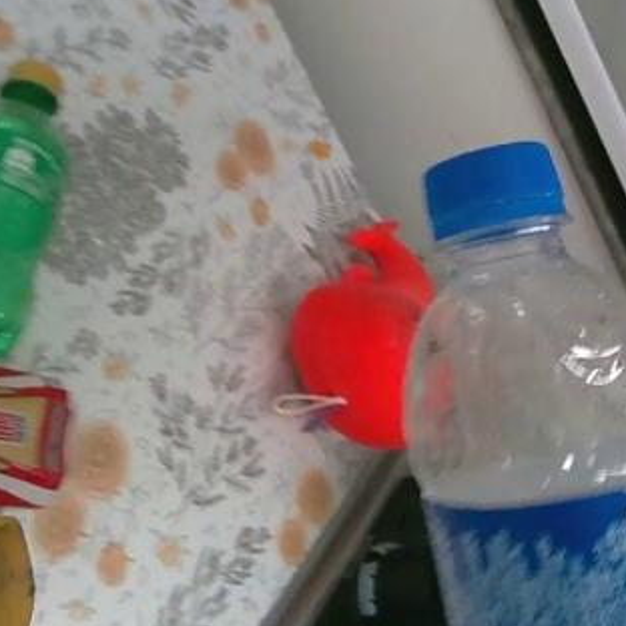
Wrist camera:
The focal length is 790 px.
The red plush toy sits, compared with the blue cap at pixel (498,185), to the left in the photo.
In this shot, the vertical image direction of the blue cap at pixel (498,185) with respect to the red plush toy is up.
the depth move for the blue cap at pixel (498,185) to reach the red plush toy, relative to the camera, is farther
